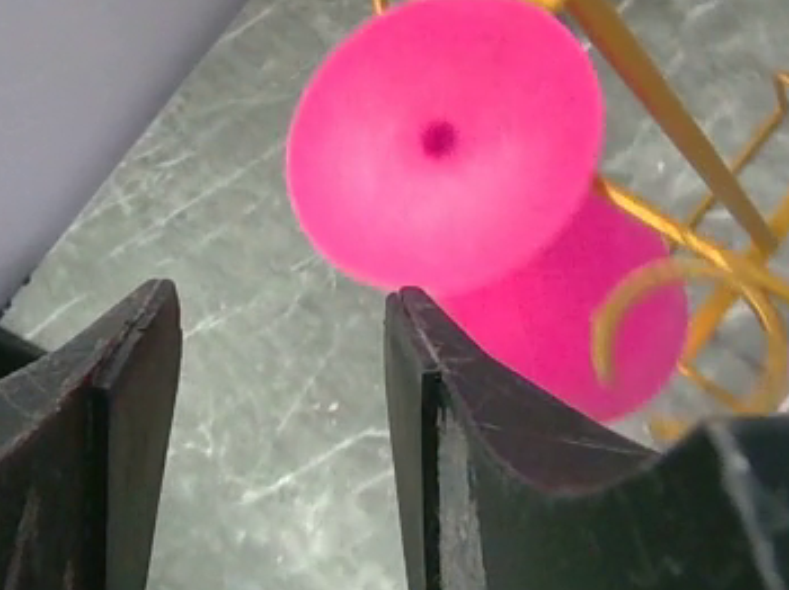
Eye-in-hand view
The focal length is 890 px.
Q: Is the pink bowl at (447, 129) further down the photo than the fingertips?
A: No.
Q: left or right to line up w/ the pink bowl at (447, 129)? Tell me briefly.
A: Confirmed: right.
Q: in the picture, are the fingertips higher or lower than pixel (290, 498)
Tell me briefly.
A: In the picture, the fingertips appear higher than pixel (290, 498).
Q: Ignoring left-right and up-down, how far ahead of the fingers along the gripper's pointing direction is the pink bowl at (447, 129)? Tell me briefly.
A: About 6.0 cm, forward only.
